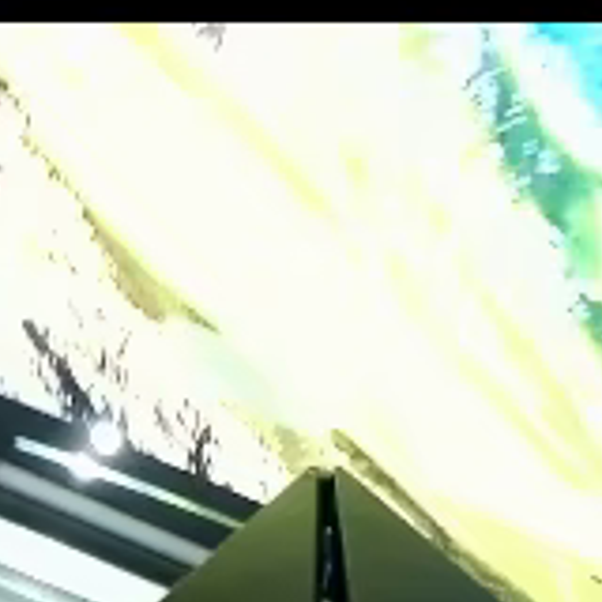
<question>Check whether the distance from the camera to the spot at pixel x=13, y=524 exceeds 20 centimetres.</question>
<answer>yes</answer>
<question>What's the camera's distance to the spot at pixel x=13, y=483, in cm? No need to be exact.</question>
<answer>roughly 44 centimetres</answer>
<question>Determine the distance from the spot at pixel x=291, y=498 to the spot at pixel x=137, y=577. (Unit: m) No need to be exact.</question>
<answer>roughly 0.34 metres</answer>
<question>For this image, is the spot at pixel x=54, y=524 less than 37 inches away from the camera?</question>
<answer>yes</answer>
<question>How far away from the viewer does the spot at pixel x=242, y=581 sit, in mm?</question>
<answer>roughly 113 millimetres</answer>
